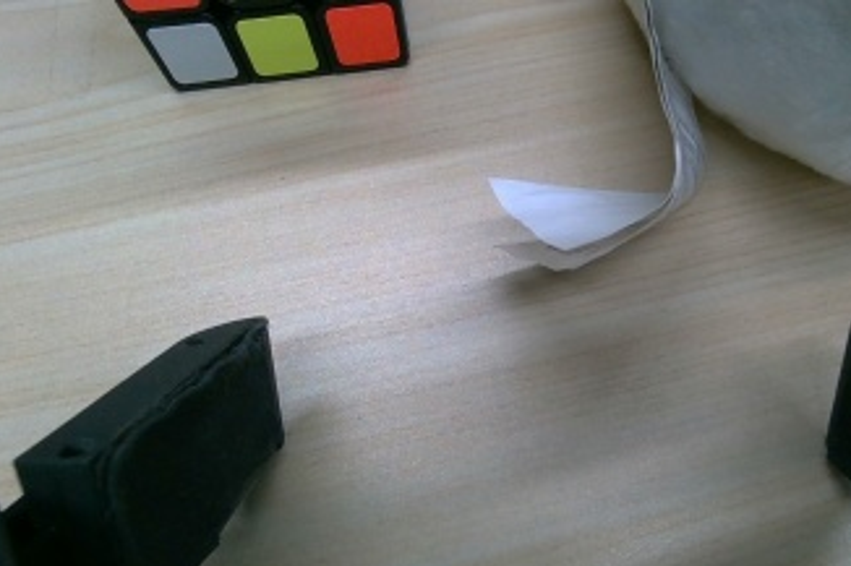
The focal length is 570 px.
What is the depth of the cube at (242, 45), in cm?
12.1
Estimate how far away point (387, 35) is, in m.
0.127
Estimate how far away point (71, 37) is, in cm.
14.1
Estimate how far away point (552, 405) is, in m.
0.100
